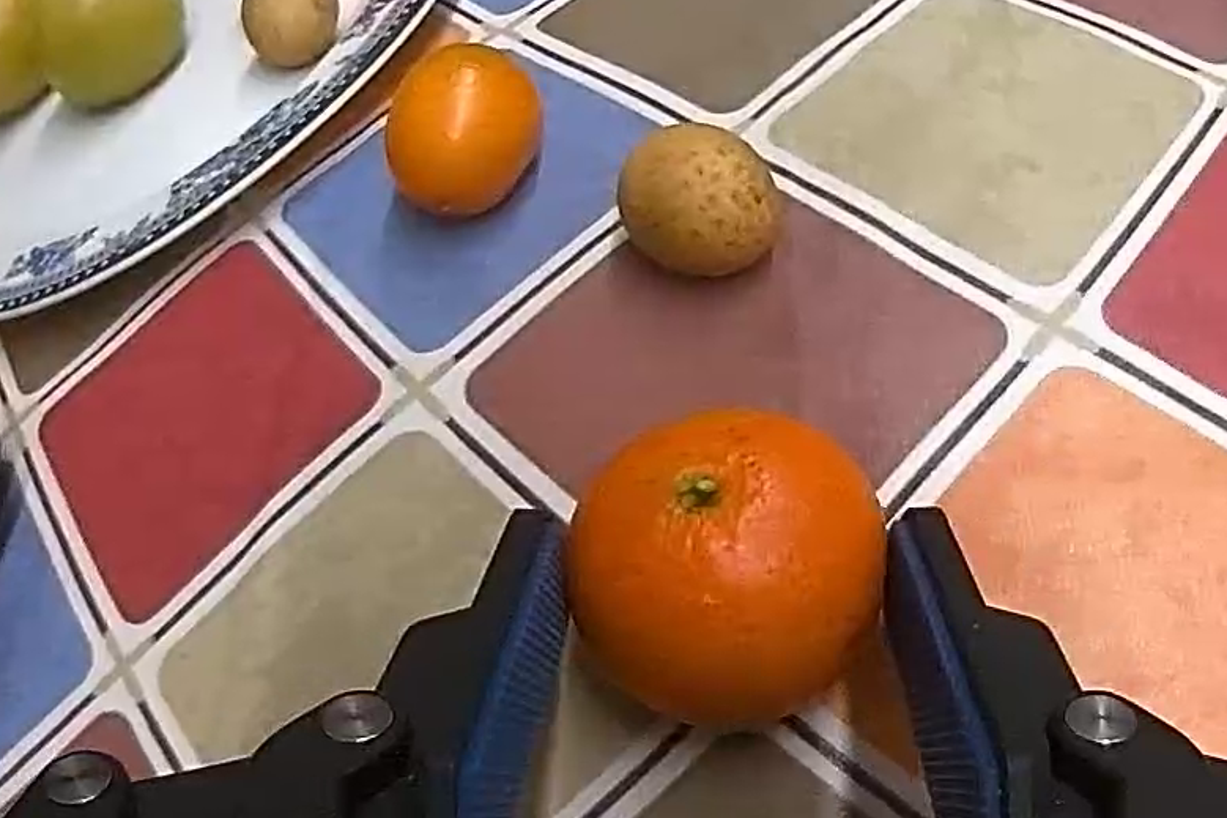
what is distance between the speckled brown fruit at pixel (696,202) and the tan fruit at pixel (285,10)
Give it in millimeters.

~134 millimeters

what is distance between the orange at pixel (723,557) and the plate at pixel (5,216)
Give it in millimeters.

~235 millimeters

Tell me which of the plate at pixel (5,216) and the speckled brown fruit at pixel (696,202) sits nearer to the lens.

the speckled brown fruit

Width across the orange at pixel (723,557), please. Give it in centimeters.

~3.8 centimeters

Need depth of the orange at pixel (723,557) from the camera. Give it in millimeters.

~104 millimeters

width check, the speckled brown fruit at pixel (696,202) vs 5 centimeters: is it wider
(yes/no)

no

